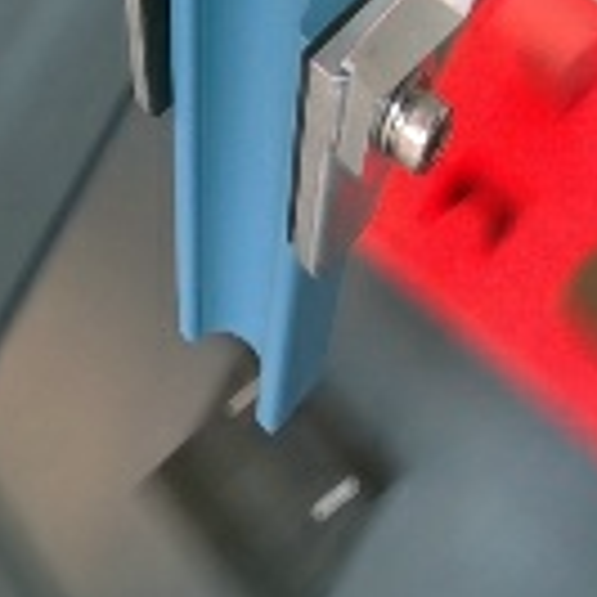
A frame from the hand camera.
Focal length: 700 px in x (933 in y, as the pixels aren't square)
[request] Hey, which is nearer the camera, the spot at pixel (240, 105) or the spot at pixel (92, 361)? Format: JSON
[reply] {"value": "spot at pixel (240, 105)"}
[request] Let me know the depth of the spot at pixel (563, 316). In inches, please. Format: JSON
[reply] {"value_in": 14.8}
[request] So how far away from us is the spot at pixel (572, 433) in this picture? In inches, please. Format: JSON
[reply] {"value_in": 16.4}
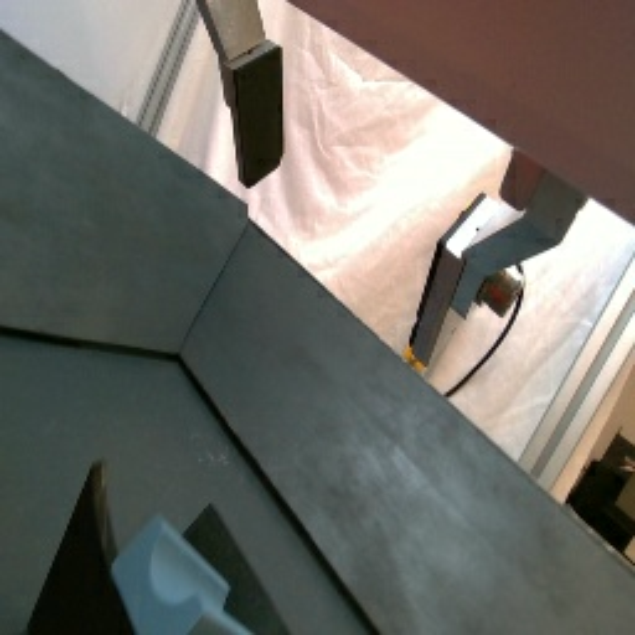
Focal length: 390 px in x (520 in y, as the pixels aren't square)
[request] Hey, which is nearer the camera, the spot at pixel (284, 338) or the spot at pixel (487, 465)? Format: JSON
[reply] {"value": "spot at pixel (487, 465)"}
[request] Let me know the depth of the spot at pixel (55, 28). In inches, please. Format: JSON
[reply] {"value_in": 31.9}
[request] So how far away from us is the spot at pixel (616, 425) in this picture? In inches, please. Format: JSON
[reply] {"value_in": 153.0}
